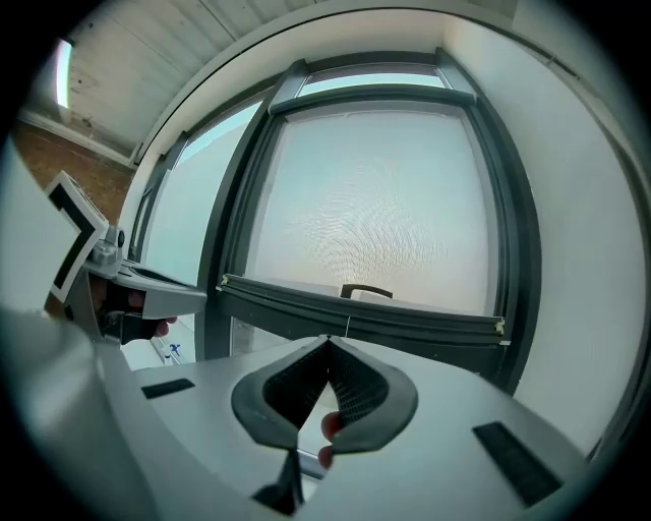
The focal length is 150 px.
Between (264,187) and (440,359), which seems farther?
(264,187)

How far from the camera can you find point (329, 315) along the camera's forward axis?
34.2cm

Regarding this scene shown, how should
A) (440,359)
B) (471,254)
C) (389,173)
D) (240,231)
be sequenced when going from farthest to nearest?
(240,231)
(389,173)
(471,254)
(440,359)

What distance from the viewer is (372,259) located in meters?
0.399

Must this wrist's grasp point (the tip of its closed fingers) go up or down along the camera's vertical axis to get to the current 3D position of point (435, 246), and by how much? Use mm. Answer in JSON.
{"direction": "up", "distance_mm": 92}

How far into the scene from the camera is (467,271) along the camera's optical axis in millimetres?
324

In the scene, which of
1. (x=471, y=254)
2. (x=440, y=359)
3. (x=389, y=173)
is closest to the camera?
(x=440, y=359)

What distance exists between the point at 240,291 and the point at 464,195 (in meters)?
0.727

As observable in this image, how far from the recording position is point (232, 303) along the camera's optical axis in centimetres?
43.6

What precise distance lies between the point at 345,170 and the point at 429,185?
0.875 feet

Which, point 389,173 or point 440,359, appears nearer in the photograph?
point 440,359

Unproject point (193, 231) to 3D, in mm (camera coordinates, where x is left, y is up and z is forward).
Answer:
(723, 161, 659)

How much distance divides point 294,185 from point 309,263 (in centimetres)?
28.7

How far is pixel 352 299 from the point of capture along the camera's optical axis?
35.1cm

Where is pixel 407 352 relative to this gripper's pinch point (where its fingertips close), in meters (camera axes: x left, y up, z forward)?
(-0.177, -0.145, 0.179)

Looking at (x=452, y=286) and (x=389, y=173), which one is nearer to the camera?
(x=452, y=286)

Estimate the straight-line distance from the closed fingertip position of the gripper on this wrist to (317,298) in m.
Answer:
0.262

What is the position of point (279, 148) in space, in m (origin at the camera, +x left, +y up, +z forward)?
(0.215, 0.490, 0.558)

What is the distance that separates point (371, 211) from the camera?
0.417m

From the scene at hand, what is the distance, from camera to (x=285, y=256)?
0.477 m

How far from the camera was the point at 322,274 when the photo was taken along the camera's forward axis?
433mm

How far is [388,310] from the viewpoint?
1.021 ft

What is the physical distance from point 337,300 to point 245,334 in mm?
412

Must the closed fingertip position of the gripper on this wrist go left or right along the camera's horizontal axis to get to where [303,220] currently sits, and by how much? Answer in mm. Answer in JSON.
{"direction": "left", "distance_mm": 74}

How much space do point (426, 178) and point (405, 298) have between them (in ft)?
1.172

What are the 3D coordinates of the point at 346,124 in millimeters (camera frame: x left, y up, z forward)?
(-68, 543, 489)

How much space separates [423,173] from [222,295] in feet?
2.476
